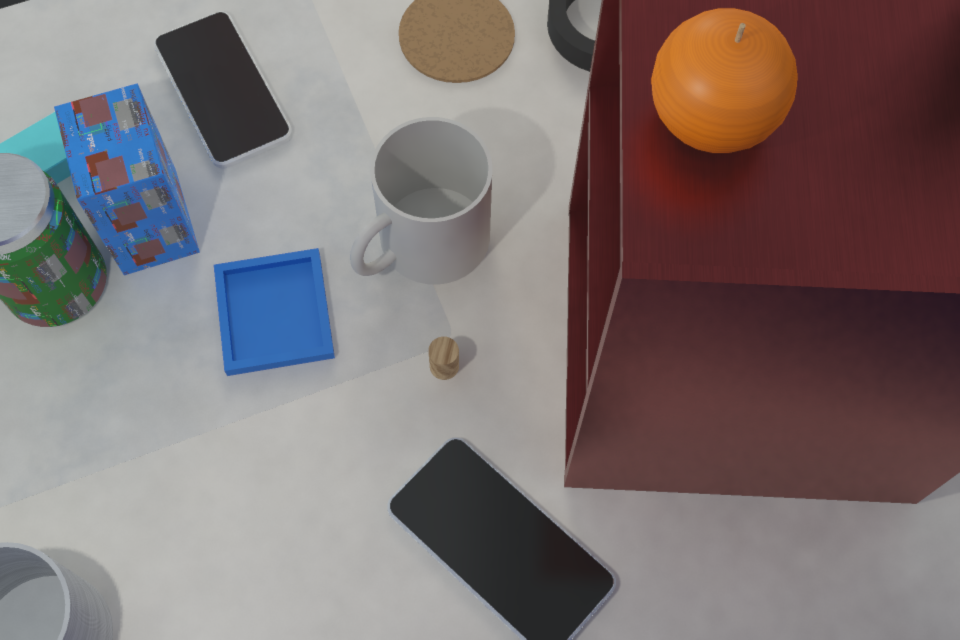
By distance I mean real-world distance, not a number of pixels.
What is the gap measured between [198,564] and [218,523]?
31 mm

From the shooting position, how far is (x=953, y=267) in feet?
1.716

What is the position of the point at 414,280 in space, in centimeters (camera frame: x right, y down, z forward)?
(-5.1, -3.1, 90.0)

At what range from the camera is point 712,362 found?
1.984 feet

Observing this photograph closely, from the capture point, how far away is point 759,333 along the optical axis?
568 mm

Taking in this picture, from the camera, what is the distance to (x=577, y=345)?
2.859 ft

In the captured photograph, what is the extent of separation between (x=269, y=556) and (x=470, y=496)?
0.148 metres

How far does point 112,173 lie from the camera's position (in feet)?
2.623

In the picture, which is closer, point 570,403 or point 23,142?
point 570,403

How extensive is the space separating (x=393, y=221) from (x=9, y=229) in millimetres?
259

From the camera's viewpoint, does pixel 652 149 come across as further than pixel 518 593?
No

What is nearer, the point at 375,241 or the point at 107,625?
the point at 107,625

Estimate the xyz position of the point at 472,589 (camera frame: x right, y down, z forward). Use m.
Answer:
(-0.005, 0.187, 0.797)

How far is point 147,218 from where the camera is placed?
0.841m

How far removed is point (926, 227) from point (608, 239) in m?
0.225

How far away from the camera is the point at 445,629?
793 mm

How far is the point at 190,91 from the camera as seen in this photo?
0.961m
